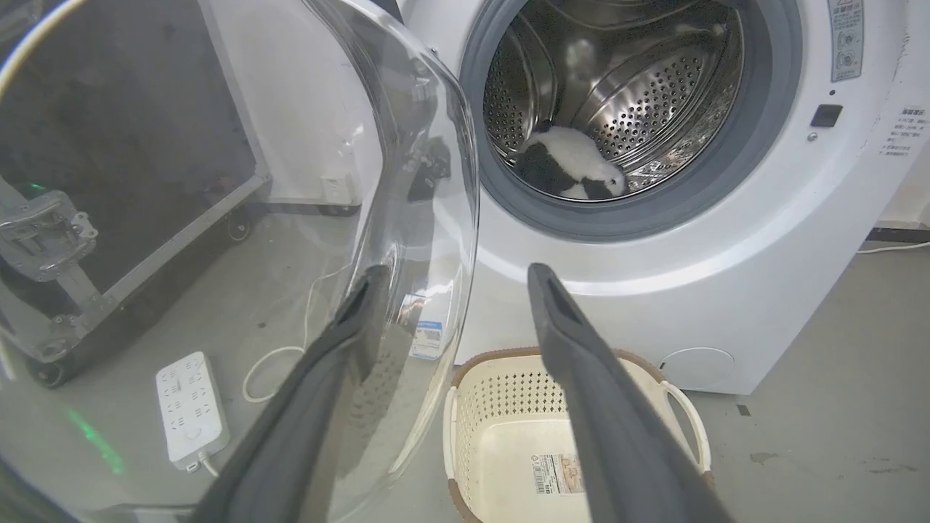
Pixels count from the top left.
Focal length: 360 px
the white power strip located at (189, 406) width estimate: 4 inches.
